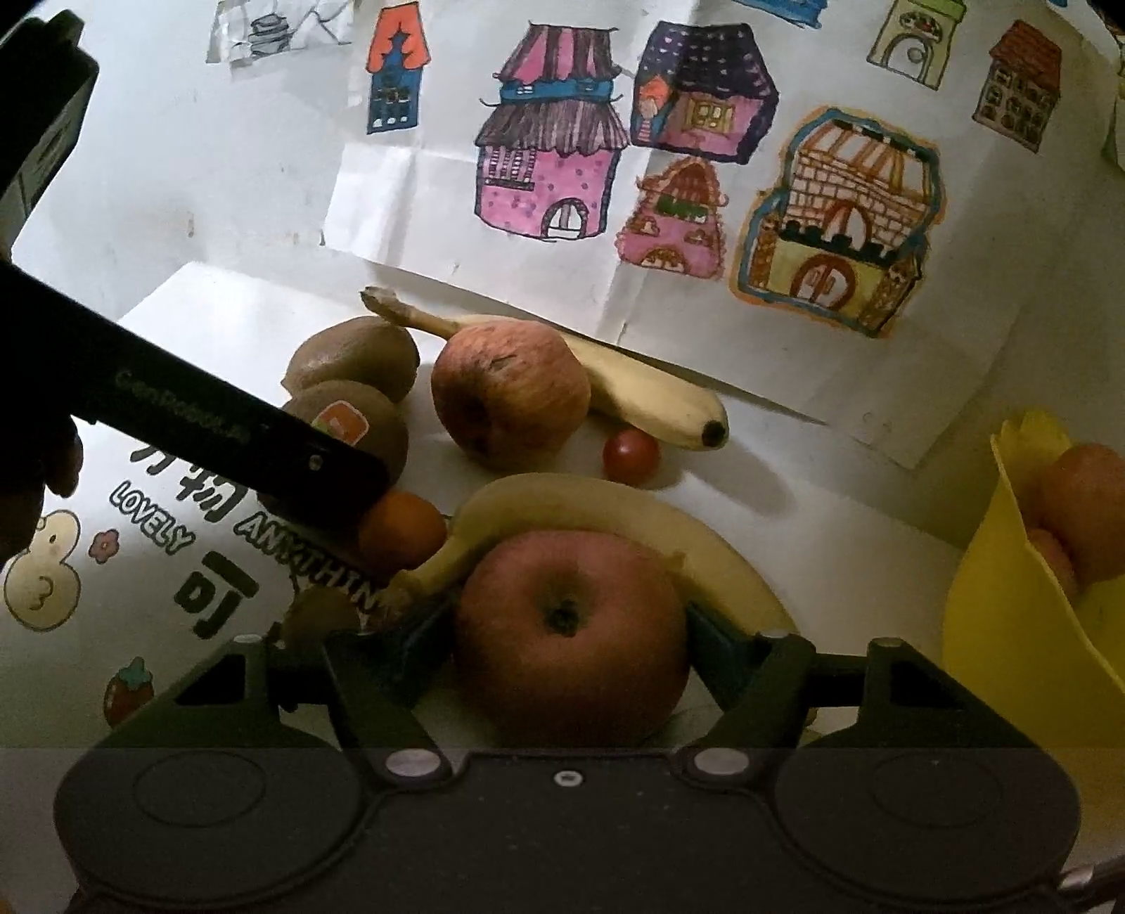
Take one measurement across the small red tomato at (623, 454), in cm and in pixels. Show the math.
Real size ≈ 2.6 cm
Endpoints: (603, 449), (659, 463)
Apparent size = √((659 − 603)² + (463 − 449)²) = 58 px
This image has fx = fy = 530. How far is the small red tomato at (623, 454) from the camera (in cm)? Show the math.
Distance = focal length × real size ÷ apparent size = 530 × 2.6 ÷ 58 = 23.8 cm
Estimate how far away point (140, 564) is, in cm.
16.8
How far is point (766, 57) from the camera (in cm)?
14.9
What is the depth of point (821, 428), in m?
0.255
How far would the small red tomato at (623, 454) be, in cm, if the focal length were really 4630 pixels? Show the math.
Distance = focal length × real size ÷ apparent size = 4630 × 2.6 ÷ 58 = 207.6 cm
